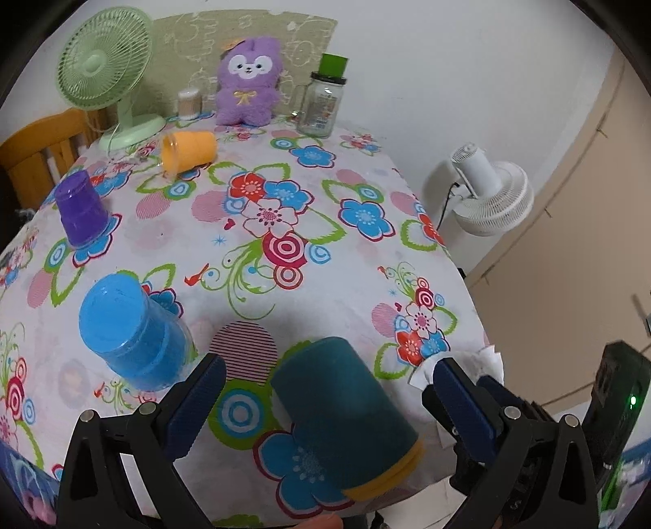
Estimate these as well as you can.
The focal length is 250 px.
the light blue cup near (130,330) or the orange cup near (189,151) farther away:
The orange cup
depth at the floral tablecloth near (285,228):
11in
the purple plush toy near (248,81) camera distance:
14in
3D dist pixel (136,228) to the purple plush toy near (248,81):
14in
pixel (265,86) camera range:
15in
